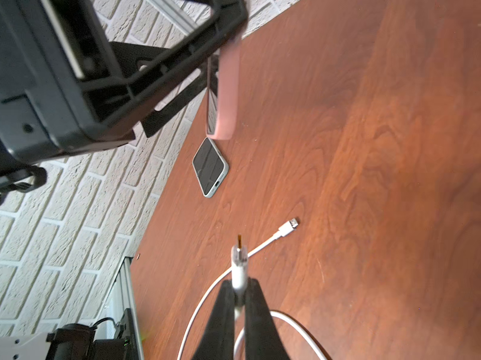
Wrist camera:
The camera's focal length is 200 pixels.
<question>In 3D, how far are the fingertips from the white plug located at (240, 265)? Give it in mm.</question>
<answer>around 20 mm</answer>
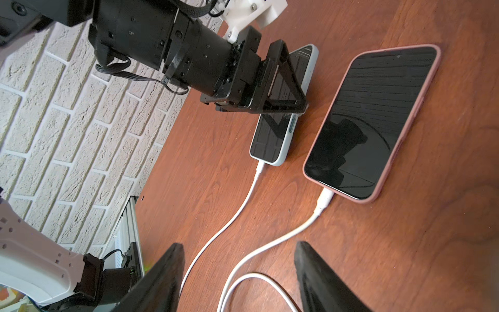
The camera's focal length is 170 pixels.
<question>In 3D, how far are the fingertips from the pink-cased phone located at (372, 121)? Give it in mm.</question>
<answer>around 170 mm</answer>
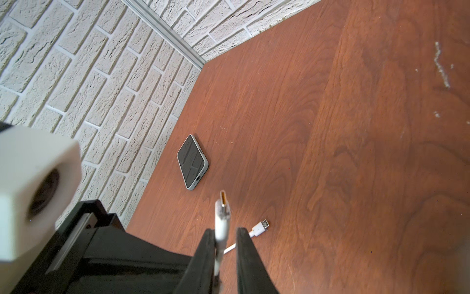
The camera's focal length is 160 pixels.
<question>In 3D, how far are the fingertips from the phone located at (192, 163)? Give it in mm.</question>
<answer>around 312 mm</answer>
